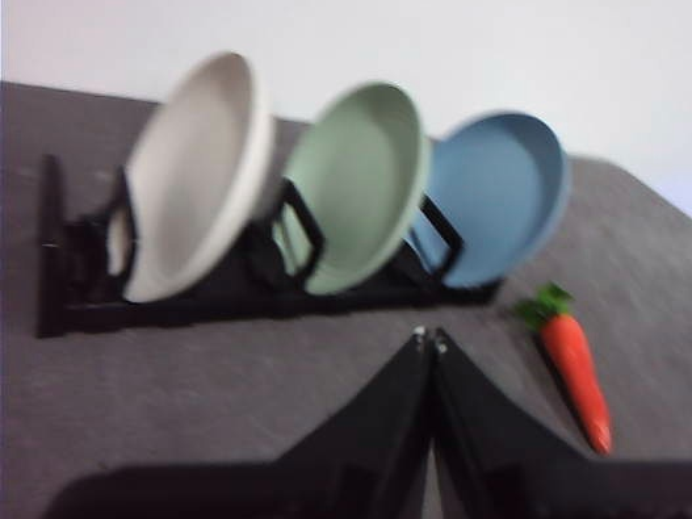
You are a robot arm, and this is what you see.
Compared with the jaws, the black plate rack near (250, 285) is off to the left.
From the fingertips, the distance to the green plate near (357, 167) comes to 44.1 cm.
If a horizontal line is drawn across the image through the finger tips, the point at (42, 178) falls above it.
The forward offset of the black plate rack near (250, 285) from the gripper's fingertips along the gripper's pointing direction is 35.4 cm.
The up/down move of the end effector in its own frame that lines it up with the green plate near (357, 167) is 7.1 cm down.
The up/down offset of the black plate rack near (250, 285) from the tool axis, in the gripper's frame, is 15.7 cm down.
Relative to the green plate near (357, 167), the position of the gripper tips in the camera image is lower.
